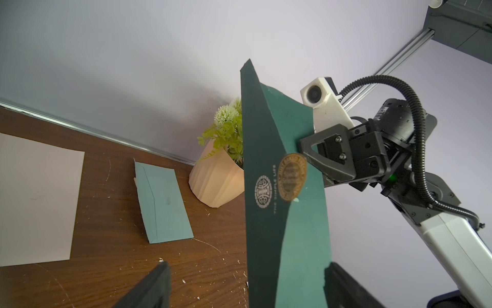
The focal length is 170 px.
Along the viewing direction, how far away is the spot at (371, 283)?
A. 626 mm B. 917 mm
A
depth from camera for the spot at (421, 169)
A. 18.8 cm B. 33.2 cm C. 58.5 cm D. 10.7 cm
A
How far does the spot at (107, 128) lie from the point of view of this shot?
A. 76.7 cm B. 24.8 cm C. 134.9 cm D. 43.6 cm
D
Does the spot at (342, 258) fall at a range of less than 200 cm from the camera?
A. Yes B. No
A
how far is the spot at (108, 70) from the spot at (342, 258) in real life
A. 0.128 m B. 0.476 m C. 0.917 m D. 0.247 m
C
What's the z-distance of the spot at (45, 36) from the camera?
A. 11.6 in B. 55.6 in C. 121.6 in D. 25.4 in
A
